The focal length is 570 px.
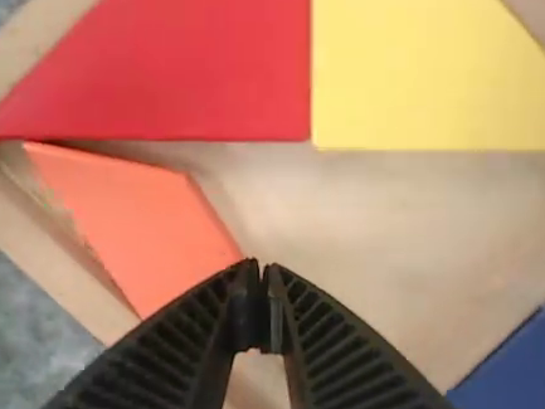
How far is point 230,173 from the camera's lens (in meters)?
0.129

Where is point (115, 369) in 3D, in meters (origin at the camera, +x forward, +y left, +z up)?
(0.094, 0.025, -0.027)

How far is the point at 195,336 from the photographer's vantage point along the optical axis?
103 millimetres

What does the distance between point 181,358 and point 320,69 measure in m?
0.064

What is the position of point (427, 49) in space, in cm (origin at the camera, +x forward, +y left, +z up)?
(12.0, -3.3, 3.3)

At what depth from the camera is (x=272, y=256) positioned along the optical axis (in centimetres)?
13.2

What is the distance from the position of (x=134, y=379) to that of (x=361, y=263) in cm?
5.9

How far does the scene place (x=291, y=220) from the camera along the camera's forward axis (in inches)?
5.13

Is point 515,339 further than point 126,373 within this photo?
Yes

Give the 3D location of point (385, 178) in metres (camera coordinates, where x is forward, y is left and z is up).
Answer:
(0.128, -0.026, 0.006)

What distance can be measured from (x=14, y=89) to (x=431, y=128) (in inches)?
3.52

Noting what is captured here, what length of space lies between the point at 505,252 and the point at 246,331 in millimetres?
63

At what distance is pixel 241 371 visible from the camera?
0.442 feet

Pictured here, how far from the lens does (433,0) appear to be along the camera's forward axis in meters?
0.119

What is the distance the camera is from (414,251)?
13.1cm

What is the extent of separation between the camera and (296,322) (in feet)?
0.348

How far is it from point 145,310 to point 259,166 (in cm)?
4.2

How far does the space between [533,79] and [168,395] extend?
9.8 cm

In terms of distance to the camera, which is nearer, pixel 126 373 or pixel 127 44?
pixel 126 373

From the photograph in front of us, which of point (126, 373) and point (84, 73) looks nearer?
point (126, 373)

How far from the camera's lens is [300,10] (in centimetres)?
11.8
